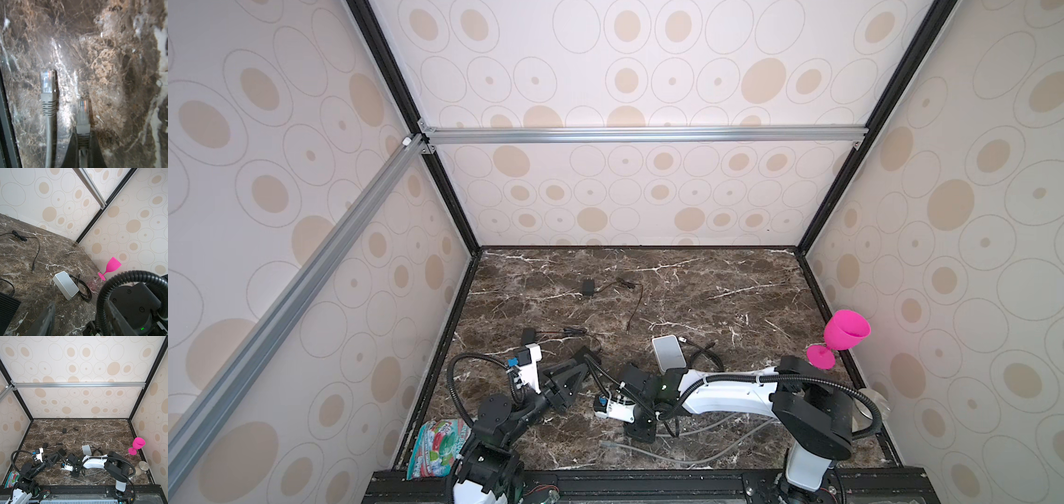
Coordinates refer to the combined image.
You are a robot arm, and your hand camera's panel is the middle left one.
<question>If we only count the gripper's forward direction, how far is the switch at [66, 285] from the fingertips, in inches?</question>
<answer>8 in.</answer>
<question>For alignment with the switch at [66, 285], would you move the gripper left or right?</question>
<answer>Left, that's it.</answer>
